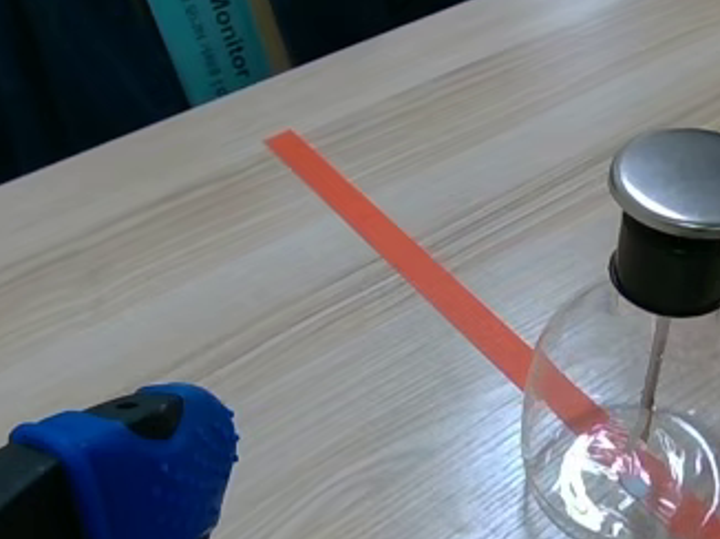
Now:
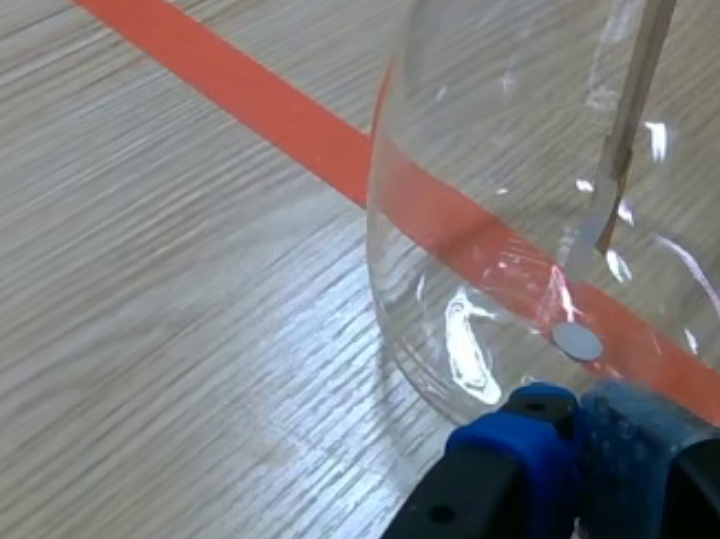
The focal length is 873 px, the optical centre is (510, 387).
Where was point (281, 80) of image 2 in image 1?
[491, 312]
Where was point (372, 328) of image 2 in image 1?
[521, 467]
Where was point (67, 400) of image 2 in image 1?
[366, 488]
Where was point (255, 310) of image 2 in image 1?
[463, 450]
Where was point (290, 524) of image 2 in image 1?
out of view
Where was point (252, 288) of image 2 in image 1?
[463, 437]
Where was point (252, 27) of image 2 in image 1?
[479, 276]
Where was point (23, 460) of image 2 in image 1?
[344, 516]
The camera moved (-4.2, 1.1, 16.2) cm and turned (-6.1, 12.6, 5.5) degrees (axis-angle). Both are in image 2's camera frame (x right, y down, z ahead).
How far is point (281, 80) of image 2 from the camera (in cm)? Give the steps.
In image 1: (491, 312)
Lens distortion: small
Corrected for the turn = (491, 312) rotated by (6.1, -12.6, -5.5) degrees = (281, 225)
Parallax in y = 225 - 80 = 145 px
Pixels from centre = 225 - 387 = -162 px
Depth = (focal length * move down - pixels from centre * move ahead) / parallax = (873 * 1.1 - (-162) * 16.2) / 145 = (960.3 - (-2624.4)) / 145 = 3584.7 / 145 = 24.7 cm
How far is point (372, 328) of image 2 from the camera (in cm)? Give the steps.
In image 1: (521, 467)
Lens distortion: small
Corrected for the turn = (521, 467) rotated by (6.1, -12.6, -5.5) degrees = (330, 382)
Parallax in y = 382 - 328 = 54 px
Pixels from centre = 382 - 387 = -5 px
Depth = (focal length * move down - pixels from centre * move ahead) / parallax = (873 * 1.1 - (-5) * 16.2) / 54 = (960.3 - (-81)) / 54 = 1041.3 / 54 = 19.3 cm
